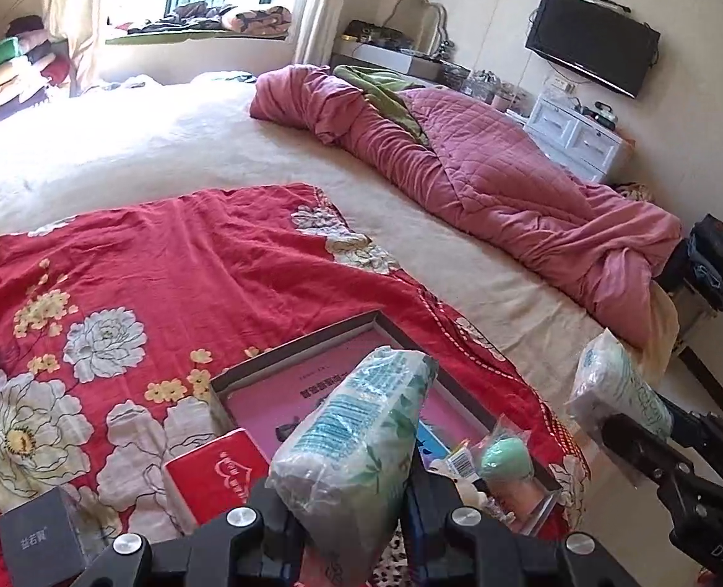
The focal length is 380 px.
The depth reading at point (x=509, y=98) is 210.1 centimeters.
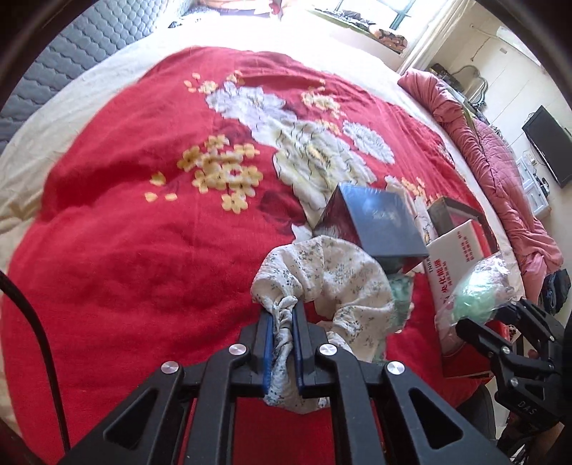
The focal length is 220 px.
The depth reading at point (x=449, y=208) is 31.3 centimeters.
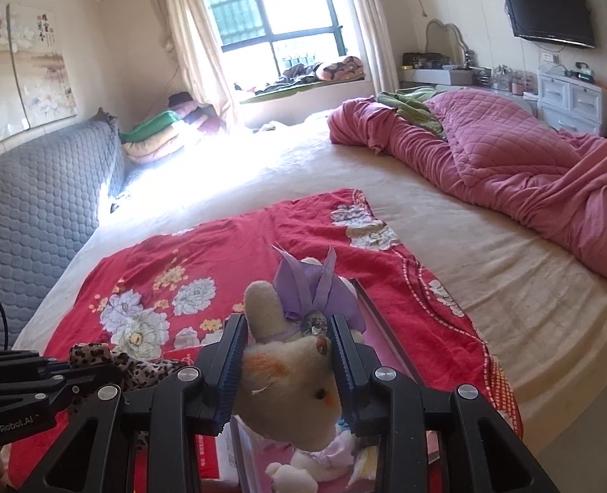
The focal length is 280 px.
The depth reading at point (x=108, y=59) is 173.3 centimeters.
